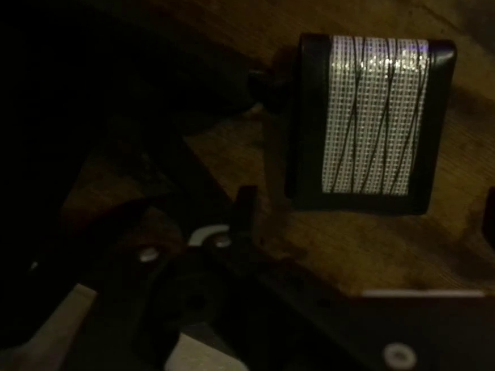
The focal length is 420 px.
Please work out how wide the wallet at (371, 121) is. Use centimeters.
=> approx. 9.2 centimeters
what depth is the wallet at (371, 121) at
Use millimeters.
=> approx. 248 millimeters
